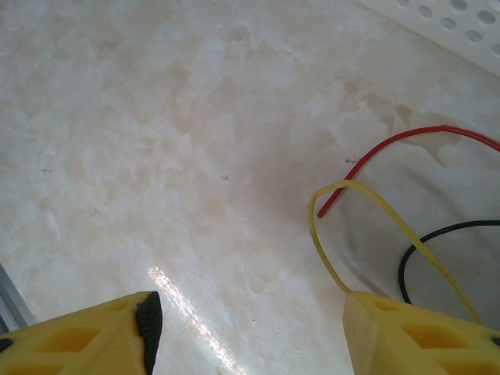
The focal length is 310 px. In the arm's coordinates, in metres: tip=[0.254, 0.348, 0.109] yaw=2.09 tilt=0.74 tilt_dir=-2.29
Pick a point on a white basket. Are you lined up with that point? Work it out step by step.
White basket: pixel (464, 26)
Spot straight below the gripper: (296, 286)
Error right in the image: about 0.097 m
Error up in the image: about 0.134 m
Image right, in the arm's axes = (cos(yaw), sin(yaw)) = (cos(2.09), sin(2.09)) = (-0.496, 0.868)
Image up, in the arm's axes = (-sin(yaw), cos(yaw)) = (-0.868, -0.496)
Move = error right * image right + error up * image up = 0.097 * (-0.496, 0.868) + 0.134 * (-0.868, -0.496) = (-0.164, 0.018) m
Target = tip + move = (0.254, 0.348) + (-0.164, 0.018) = (0.090, 0.366) m
Distance to move = sqrt((-0.164)^2 + 0.018^2) = 0.165 m
Lined up (within 0.02 m)? 0.165 >= 0.02, so no
